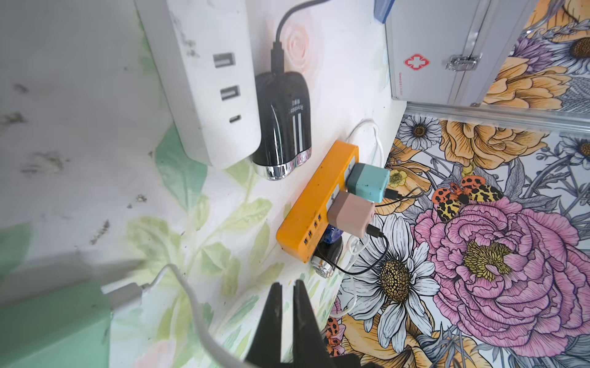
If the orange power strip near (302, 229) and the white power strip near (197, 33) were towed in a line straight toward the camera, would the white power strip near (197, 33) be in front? Yes.
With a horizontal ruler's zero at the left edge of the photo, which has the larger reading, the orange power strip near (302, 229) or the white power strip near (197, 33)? The orange power strip.
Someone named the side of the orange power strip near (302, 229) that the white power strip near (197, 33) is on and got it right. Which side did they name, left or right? Left.
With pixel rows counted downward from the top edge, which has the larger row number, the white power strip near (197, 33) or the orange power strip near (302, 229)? The orange power strip.
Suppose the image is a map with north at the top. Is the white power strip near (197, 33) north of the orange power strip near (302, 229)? Yes.
